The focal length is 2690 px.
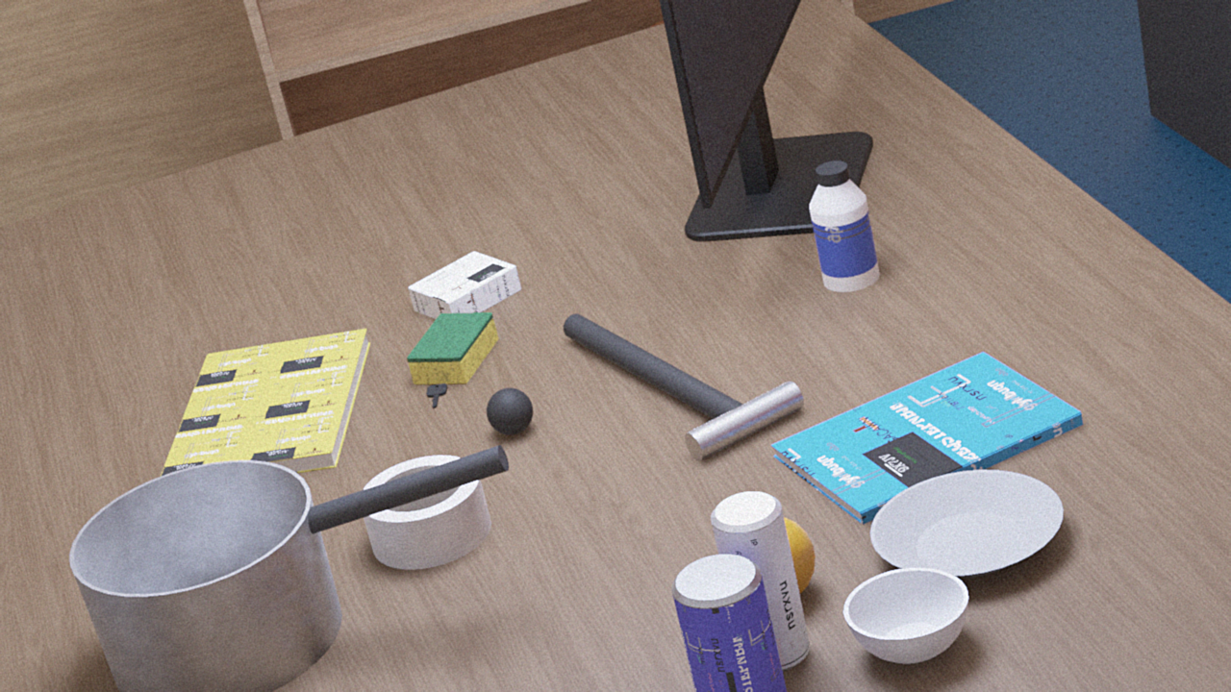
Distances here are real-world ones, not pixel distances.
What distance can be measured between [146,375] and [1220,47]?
185.9 cm

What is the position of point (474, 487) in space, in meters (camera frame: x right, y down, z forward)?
(-0.119, 0.120, 2.276)

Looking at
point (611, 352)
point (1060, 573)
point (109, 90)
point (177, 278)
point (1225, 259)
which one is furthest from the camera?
point (109, 90)

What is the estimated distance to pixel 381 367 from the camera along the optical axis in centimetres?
261.8

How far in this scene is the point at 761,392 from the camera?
2420 mm

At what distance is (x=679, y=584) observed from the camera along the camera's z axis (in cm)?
194.0

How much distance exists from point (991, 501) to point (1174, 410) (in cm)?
19.7

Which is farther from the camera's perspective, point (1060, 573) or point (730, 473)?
point (730, 473)

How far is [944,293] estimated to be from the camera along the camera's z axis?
2.516m

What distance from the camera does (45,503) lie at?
2512mm

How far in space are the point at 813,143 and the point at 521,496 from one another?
2.232 ft

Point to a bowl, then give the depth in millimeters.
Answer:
(907, 613), 2050 millimeters

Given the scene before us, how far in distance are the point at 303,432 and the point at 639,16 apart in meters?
1.538

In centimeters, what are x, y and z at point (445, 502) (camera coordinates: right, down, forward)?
(-14.3, 13.1, 226.4)

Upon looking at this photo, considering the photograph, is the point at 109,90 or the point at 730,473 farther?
the point at 109,90

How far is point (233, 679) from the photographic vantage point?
6.999ft

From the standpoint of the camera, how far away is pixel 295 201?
302.6 centimetres

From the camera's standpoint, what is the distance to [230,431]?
2.528 meters
